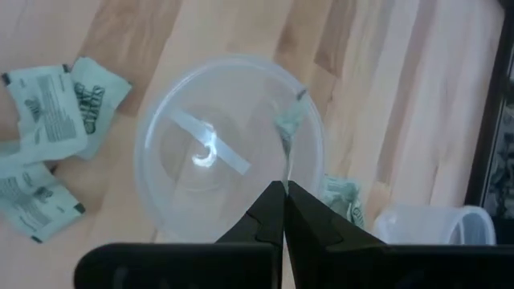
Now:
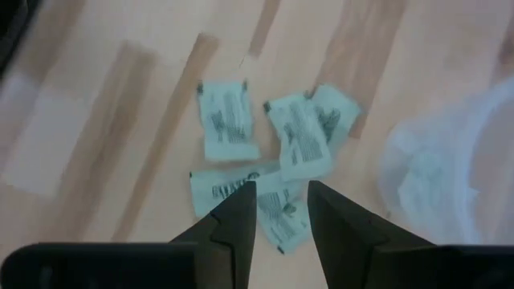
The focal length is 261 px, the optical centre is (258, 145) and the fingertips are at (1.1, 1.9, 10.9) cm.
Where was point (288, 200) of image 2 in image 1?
[38, 184]
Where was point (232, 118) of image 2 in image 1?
out of view
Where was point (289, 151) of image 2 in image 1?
[34, 129]
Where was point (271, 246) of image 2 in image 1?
[24, 235]
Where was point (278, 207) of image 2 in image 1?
[19, 193]
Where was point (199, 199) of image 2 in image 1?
out of view
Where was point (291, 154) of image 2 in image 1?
[35, 133]
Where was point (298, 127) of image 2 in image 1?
[46, 103]
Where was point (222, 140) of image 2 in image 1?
out of view
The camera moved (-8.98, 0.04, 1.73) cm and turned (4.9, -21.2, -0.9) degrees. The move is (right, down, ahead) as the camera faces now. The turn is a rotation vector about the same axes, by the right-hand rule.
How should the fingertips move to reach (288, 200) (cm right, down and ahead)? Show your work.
In image 1: (38, 184)
Lens distortion: small
Corrected for the turn = (38, 184) rotated by (-4.9, 21.2, 0.9) degrees = (166, 195)
Shift in x = 166 − 288 = -122 px
Pixels from centre = 166 − 258 = -92 px
Depth = (focal length × move right − pixels from centre × move ahead) / shift = (261 × (-8.98) − (-92) × 1.73) / (-122) = (-2343.78 − (-159.16)) / (-122) = -2184.62 / (-122) = 17.9 cm
Right of the camera = (x − centre x) × depth / focal length = (288 − 258) × 17.9 / 261 = 2.1 cm
Down from the camera = (y − centre y) × depth / focal length = (200 − 145) × 17.9 / 261 = 3.8 cm
Offset = (right, down, depth) − fingertips = (2.1, 3.8, 17.9) − (1.1, 1.9, 10.9) = (1.0, 1.9, 7.0) cm
If I closed now, would that point be between the fingertips? no
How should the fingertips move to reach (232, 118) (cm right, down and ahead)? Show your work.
In image 1: out of view, so can't triangulate
Estimated depth ≈ 17.7 cm
Right of the camera = (x − centre x) × depth / focal length = (232 − 258) × 17.7 / 261 = -1.8 cm
Down from the camera = (y − centre y) × depth / focal length = (118 − 145) × 17.7 / 261 = -1.8 cm
Offset = (right, down, depth) − fingertips = (-1.8, -1.8, 17.7) − (1.1, 1.9, 10.9) = (-2.9, -3.7, 6.8) cm
If I closed now, would that point be between the fingertips? no
